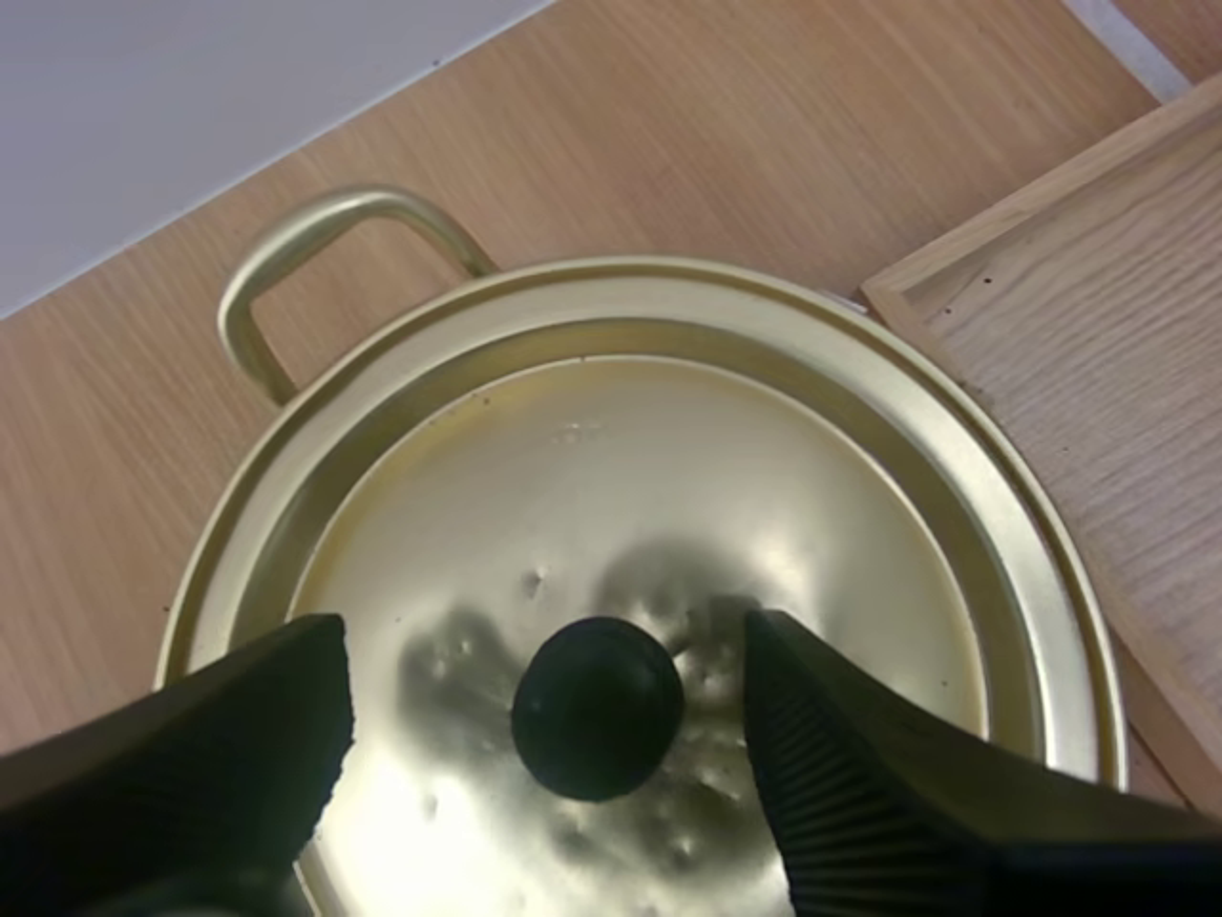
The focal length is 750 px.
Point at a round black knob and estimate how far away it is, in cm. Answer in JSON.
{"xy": [594, 707], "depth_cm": 10.8}
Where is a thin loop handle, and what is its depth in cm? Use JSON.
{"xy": [325, 241], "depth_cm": 14.1}
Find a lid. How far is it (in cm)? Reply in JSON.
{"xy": [631, 499], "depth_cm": 14.5}
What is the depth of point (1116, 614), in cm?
17.6
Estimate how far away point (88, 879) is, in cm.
6.3
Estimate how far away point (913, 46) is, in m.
0.24
